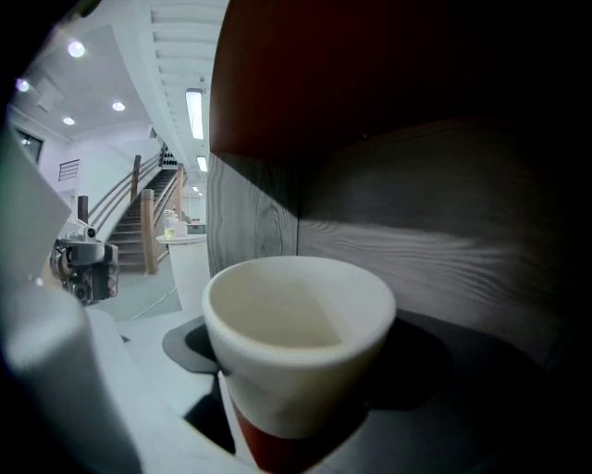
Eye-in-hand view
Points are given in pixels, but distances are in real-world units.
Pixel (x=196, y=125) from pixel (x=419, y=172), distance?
264.0cm
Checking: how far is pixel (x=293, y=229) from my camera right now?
23.6cm
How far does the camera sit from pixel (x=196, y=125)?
146.3cm
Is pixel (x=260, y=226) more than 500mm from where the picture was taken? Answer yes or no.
no
